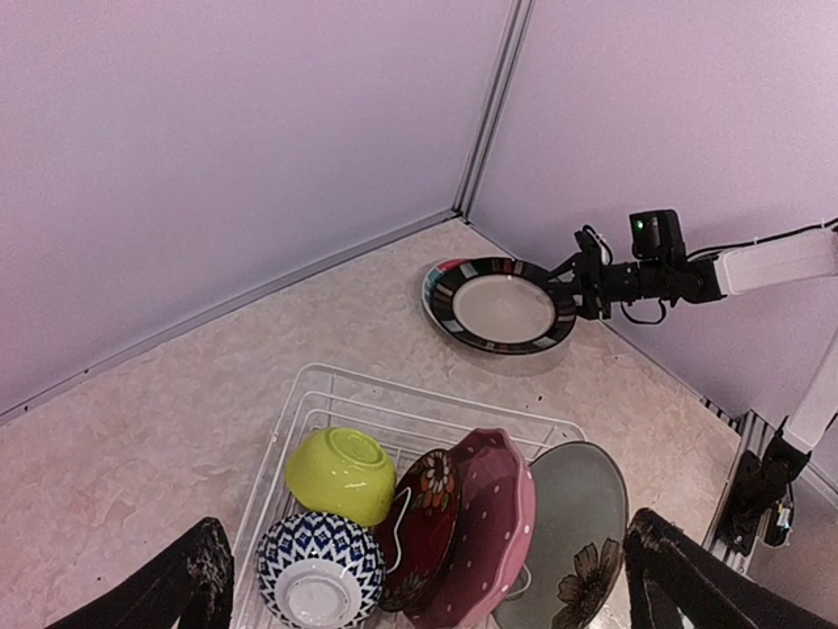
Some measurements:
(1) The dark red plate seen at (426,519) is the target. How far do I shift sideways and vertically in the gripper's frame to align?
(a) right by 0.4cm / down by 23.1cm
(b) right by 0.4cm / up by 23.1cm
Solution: a
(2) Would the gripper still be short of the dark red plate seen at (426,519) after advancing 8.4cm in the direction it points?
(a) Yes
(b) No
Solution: a
